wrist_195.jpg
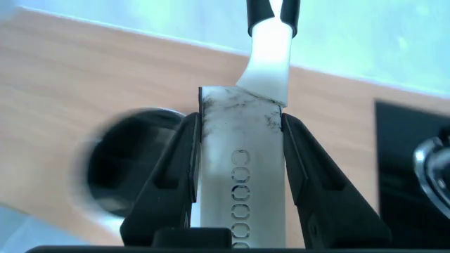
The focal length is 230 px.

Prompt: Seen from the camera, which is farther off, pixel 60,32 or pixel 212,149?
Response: Pixel 60,32

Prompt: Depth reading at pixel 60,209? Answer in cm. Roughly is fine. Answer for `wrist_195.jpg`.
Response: 44 centimeters

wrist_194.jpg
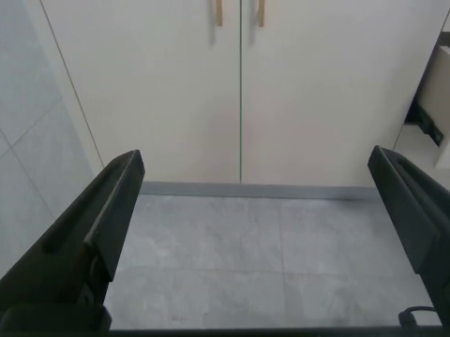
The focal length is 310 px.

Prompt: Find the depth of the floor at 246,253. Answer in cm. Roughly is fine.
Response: 84 centimeters

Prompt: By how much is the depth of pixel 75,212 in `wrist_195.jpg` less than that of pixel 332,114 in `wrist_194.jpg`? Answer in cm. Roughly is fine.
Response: 29 centimeters

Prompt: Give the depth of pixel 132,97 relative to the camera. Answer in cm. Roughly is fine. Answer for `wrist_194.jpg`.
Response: 73 centimeters

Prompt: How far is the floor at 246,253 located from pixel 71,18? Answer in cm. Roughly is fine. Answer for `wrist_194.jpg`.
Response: 68 centimeters

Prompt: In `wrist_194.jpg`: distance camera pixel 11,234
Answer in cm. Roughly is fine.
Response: 58 centimeters

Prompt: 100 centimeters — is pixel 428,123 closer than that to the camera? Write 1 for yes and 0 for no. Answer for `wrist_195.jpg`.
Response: 1

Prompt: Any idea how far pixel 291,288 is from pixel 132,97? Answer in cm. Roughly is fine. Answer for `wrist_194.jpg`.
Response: 61 centimeters

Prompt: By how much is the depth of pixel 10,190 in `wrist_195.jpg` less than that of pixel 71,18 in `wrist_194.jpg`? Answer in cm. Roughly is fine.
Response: 15 centimeters

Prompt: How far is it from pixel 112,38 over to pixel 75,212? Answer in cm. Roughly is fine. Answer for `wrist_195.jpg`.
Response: 60 centimeters

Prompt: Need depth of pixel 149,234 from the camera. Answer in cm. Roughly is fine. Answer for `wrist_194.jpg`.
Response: 89 centimeters

